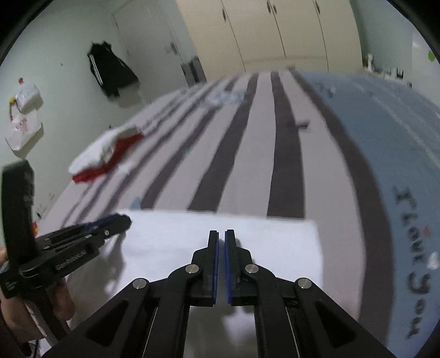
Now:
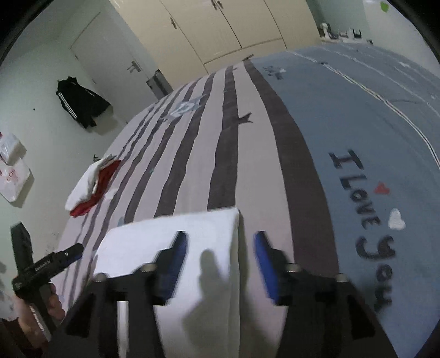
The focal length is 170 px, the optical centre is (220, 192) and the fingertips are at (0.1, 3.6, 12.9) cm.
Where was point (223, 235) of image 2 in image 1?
[307, 251]
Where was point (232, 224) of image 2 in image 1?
[314, 241]
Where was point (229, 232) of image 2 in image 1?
[315, 249]
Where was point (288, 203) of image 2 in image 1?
[362, 227]
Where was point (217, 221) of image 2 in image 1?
[295, 234]
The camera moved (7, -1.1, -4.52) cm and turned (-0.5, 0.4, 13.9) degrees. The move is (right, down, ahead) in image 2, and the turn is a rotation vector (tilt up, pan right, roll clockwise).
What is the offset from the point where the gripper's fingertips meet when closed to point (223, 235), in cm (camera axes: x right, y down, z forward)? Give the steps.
Match in image 1: (307, 251)
Lens distortion: too large to triangulate
Estimated depth ≈ 15.9 cm
Right of the camera ≈ 0.3 cm
Down from the camera ≈ 4.2 cm
Offset = (right, down, depth) - fingertips = (0.3, 4.2, 15.9) - (0.1, 3.6, 12.9) = (0.2, 0.6, 3.0) cm
Would closing now pinch that exact spot? no
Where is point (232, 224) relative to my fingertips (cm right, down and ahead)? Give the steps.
Match in image 1: (314, 241)
Lens distortion: too large to triangulate
Estimated depth ≈ 16.7 cm
Right of the camera = (x - centre x) × depth / focal length = (232 - 220) × 16.7 / 170 = 1.2 cm
Down from the camera = (y - centre y) × depth / focal length = (224 - 192) × 16.7 / 170 = 3.1 cm
Offset = (right, down, depth) - fingertips = (1.2, 3.1, 16.7) - (0.1, 3.6, 12.9) = (1.1, -0.5, 3.8) cm
Would closing now pinch that exact spot? no
